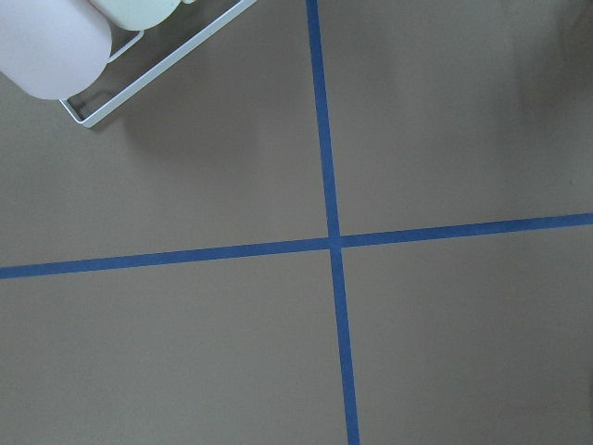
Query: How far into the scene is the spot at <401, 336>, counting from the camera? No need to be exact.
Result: 36 centimetres
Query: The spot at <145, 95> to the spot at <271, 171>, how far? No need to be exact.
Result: 13 centimetres
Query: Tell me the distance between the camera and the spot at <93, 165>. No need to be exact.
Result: 37 centimetres
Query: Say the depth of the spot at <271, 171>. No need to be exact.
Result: 37 centimetres
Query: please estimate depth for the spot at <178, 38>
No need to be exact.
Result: 37 centimetres
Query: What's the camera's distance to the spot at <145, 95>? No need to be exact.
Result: 37 centimetres
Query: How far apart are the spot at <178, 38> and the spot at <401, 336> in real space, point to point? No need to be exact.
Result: 32 centimetres
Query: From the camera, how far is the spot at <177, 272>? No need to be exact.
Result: 37 centimetres
